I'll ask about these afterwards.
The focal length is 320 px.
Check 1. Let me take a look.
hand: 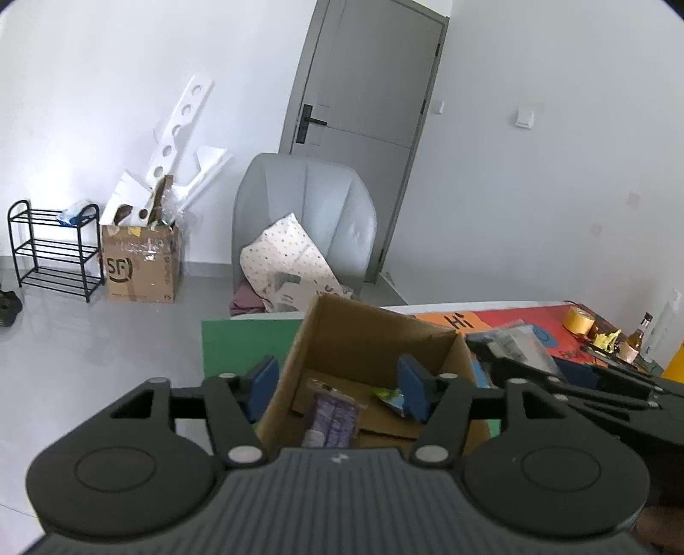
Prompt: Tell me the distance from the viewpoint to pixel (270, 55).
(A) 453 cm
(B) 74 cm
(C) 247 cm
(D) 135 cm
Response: (D) 135 cm

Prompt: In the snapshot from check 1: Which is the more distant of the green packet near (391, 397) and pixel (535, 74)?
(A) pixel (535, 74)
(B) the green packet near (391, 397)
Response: (A) pixel (535, 74)

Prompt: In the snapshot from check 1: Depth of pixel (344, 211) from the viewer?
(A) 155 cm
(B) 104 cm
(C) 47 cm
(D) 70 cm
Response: (B) 104 cm

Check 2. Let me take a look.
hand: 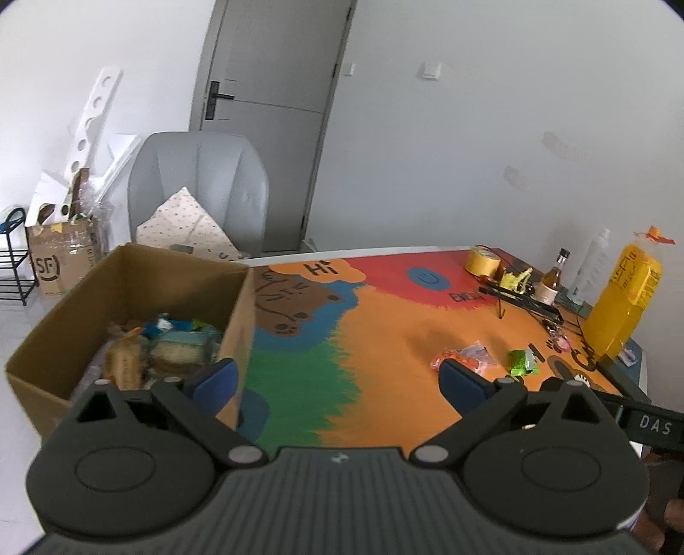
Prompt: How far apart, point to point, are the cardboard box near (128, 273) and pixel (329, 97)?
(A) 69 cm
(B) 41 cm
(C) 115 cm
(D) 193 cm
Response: (D) 193 cm

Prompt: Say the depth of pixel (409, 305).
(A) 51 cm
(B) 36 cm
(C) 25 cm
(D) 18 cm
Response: (A) 51 cm

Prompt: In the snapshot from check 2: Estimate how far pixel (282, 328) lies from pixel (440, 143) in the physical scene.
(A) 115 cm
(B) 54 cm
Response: (A) 115 cm

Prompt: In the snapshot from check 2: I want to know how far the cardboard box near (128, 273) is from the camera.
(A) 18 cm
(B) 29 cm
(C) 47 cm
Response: (B) 29 cm

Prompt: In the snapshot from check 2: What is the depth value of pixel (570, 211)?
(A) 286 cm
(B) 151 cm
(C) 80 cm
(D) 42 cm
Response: (C) 80 cm

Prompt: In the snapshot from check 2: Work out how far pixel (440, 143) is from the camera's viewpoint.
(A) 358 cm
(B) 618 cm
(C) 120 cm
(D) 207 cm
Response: (C) 120 cm

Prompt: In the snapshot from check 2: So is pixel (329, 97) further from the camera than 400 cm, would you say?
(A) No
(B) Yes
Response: (A) No

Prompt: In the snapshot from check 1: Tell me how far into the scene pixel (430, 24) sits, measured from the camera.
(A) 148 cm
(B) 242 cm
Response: (A) 148 cm

